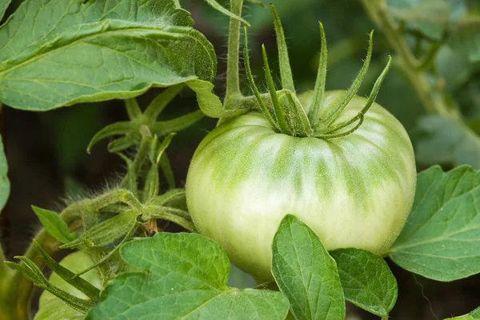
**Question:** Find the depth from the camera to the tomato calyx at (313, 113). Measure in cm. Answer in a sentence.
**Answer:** The tomato calyx at (313, 113) appears at a camera distance of 34.4 centimeters.

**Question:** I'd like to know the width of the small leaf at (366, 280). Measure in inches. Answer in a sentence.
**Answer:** To grasp the small leaf at (366, 280), the gripper must open about 0.7 inches.

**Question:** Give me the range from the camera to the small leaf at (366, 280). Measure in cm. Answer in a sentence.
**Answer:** The small leaf at (366, 280) has a depth from the camera of 33.9 centimeters.

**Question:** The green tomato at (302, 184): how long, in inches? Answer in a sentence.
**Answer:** Measured end to end, the green tomato at (302, 184) is approximately 3.0 inches.

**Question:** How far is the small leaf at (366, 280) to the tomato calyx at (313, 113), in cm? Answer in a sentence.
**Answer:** The actual distance between the small leaf at (366, 280) and the tomato calyx at (313, 113) is close to 6.1 centimeters.

